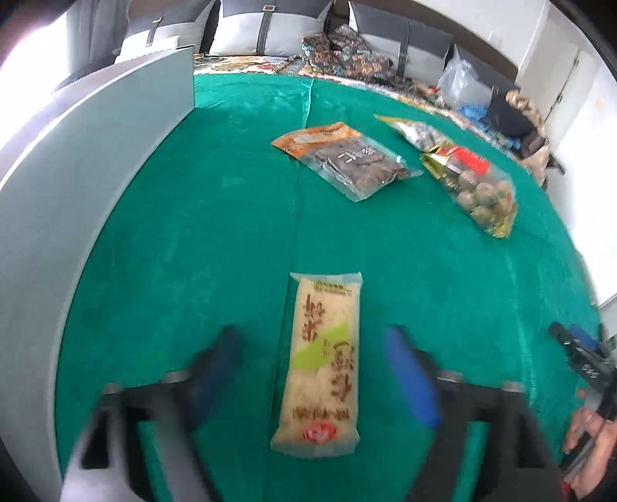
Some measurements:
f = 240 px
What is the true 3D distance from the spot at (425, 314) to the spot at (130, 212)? about 24.0 cm
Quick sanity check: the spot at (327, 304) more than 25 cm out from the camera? no
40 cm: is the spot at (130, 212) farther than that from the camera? no
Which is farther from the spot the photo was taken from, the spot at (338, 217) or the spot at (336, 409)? the spot at (338, 217)
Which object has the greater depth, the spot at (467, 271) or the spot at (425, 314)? the spot at (467, 271)
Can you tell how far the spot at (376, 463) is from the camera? about 9.5 cm
